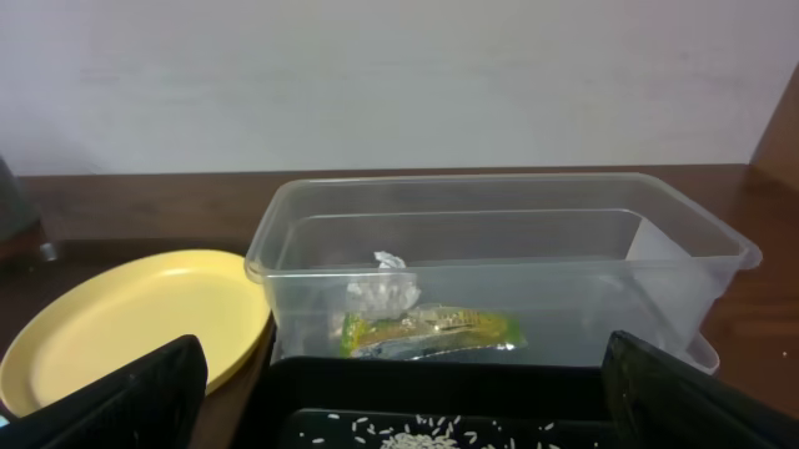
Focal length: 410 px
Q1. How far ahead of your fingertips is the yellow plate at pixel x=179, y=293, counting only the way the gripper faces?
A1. Approx. 23.5 cm.

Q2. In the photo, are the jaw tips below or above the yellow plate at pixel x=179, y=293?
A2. Below.

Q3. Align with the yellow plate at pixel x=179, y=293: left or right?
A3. Left.

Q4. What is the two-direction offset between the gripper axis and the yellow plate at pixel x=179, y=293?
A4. Left: 20.0 cm; down: 14.1 cm.

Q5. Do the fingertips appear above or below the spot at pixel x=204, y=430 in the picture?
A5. Above.

